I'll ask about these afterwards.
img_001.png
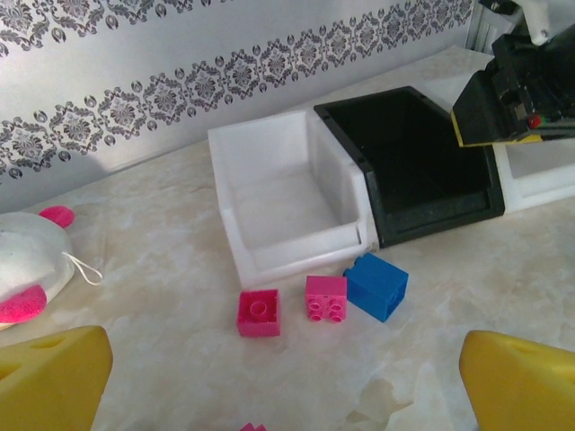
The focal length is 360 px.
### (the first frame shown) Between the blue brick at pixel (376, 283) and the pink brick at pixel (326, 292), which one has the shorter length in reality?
the pink brick

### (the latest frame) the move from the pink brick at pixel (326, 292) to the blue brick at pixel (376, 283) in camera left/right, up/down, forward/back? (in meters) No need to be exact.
right by 0.04 meters; up by 0.01 meters; forward by 0.00 meters

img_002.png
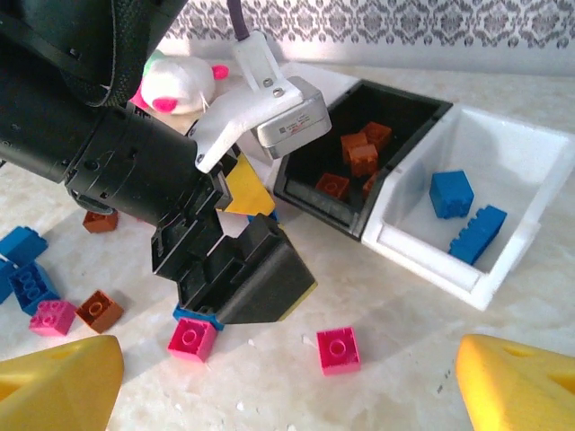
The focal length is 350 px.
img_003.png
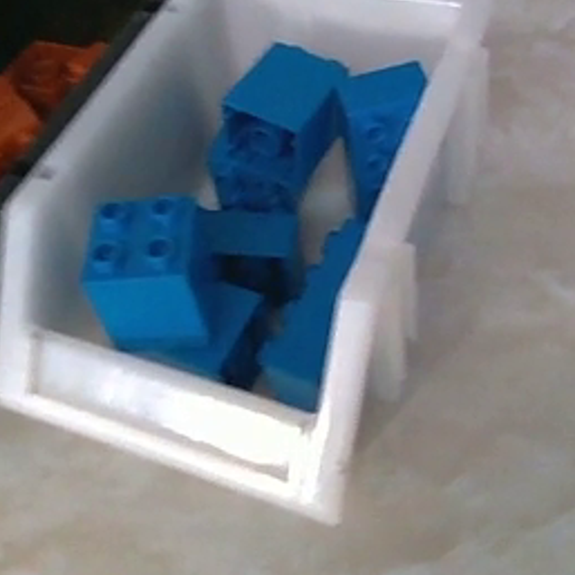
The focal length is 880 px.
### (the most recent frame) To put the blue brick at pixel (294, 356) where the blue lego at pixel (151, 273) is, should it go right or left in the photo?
left

